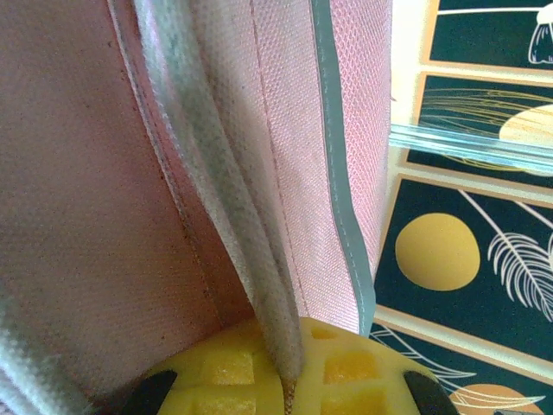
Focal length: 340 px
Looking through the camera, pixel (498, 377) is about 69.2 cm away.
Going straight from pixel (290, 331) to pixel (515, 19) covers 56.3 cm.
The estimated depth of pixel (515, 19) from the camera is 44.7 cm.
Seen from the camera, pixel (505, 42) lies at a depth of 49.1 cm.
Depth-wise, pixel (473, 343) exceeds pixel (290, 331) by 64.8 cm.
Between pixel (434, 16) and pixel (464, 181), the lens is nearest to pixel (434, 16).
